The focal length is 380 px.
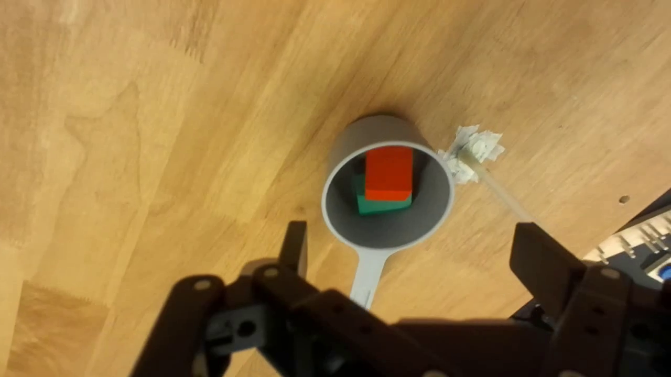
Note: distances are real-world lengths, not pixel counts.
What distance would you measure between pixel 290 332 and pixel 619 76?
0.962 ft

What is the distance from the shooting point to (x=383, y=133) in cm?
23.6

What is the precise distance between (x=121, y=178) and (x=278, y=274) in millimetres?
238

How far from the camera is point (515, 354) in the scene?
85 mm

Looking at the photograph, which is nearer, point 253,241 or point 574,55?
point 574,55

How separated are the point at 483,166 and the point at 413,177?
0.197 ft

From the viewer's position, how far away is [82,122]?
270mm

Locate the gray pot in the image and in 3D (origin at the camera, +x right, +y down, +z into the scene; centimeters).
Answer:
[388, 231], at (3.7, 2.9, 27.9)

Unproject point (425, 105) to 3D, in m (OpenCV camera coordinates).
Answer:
(0.063, -0.061, 0.274)

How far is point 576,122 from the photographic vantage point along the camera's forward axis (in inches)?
11.32

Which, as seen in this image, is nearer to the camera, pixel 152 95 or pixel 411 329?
pixel 411 329

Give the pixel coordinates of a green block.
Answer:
(386, 203)

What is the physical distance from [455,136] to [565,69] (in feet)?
0.276

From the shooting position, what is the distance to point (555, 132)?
0.291 metres

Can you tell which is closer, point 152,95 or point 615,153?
point 152,95

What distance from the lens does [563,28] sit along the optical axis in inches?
9.79

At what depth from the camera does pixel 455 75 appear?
263mm

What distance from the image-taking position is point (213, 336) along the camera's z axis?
0.322 ft

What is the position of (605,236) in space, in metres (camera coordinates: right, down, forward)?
(0.246, 0.042, 0.352)

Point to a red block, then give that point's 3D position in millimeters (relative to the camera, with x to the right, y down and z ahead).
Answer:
[389,173], at (33, -11, 240)
